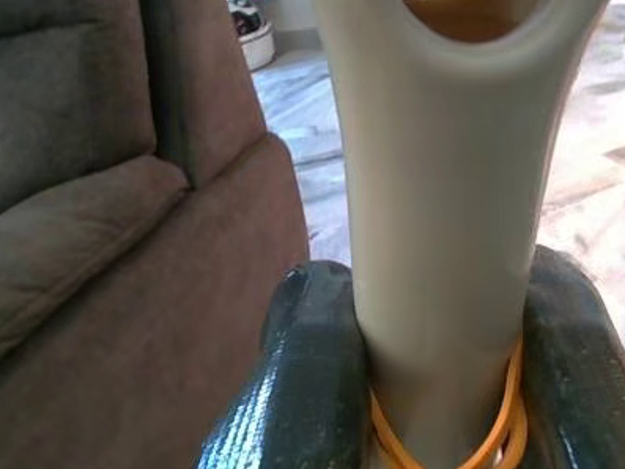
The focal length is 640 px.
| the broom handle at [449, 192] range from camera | 6.1 centimeters |
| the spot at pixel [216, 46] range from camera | 94.3 centimeters |
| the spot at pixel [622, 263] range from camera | 127.0 centimeters |
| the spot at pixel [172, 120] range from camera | 91.9 centimeters |
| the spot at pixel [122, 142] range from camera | 88.3 centimeters |
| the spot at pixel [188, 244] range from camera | 90.2 centimeters |
